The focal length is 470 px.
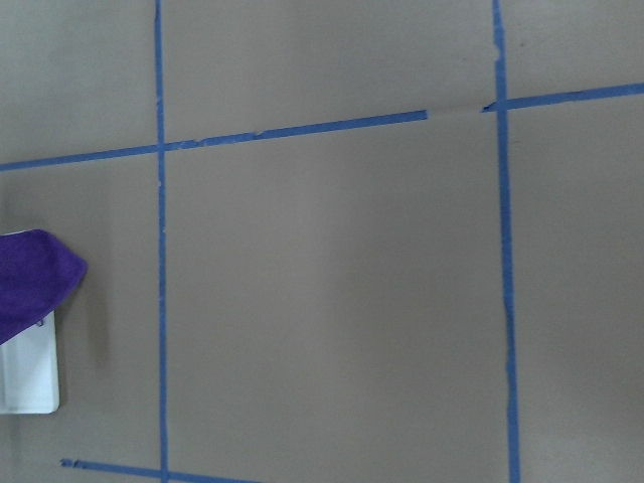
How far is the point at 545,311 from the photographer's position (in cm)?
44.0

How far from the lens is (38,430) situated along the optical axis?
620 mm

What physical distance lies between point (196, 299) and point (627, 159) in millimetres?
470

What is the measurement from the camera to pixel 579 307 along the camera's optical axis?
43.1 centimetres

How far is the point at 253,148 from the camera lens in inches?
21.14

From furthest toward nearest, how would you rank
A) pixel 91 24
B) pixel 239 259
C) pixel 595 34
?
pixel 91 24 > pixel 239 259 > pixel 595 34

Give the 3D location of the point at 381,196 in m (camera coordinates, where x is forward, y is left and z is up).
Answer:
(0.490, -0.062, 0.046)

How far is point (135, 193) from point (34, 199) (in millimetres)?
165

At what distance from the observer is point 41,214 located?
0.629m

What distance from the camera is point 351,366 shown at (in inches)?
19.48

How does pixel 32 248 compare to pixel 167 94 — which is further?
pixel 32 248

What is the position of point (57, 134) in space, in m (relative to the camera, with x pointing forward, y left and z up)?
(0.624, 0.357, 0.142)

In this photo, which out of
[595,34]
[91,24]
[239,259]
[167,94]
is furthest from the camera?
[91,24]

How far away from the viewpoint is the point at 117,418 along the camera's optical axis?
58.3 centimetres

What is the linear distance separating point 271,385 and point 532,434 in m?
0.270

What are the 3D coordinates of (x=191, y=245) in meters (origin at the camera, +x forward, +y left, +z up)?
(0.558, 0.158, -0.006)

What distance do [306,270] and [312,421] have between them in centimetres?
16.4

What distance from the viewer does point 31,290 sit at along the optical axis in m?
0.600

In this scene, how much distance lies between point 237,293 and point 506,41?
1.272 feet

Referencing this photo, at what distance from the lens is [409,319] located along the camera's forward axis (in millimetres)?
478

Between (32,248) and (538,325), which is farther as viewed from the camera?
(32,248)

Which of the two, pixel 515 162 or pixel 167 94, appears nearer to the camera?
pixel 515 162

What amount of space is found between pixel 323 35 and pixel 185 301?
0.345 m
